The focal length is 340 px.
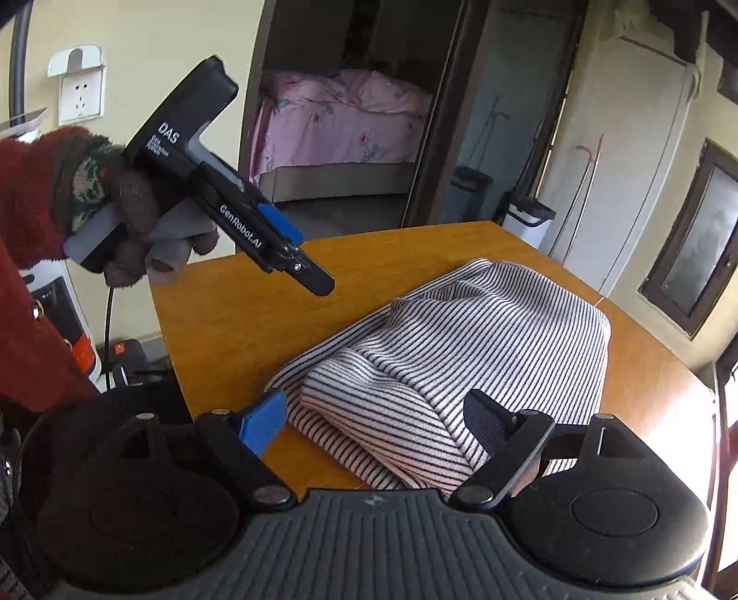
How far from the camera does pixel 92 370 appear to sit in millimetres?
616

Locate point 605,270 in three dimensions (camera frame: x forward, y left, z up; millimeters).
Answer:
(1641, -1321, 253)

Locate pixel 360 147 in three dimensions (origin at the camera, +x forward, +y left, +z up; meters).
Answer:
(1.714, 0.085, 0.907)

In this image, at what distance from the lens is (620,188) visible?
4.650 ft

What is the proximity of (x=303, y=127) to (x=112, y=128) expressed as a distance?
43.57 inches

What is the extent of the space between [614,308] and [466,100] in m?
1.009

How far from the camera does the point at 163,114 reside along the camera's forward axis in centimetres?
15.3

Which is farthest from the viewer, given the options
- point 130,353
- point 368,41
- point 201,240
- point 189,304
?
point 368,41

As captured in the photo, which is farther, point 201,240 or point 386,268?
point 386,268

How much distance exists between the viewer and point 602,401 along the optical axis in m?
0.309

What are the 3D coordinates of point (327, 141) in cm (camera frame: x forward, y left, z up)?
(157.1, 24.8, 87.9)

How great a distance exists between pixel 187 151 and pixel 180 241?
2.83 inches

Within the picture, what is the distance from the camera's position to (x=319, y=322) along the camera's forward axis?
312 mm

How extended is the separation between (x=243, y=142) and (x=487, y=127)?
1568 mm

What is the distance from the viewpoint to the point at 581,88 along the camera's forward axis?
1.352 m

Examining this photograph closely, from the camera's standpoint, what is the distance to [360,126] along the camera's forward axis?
1.622 meters

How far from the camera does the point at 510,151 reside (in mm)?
1788

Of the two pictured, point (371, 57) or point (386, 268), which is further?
point (371, 57)

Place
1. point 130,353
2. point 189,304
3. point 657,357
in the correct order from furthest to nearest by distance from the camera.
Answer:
1. point 130,353
2. point 657,357
3. point 189,304

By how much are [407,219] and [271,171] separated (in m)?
0.715

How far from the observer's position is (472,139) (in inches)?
69.07

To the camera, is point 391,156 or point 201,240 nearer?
point 201,240

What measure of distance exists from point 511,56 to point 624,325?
175.4 cm
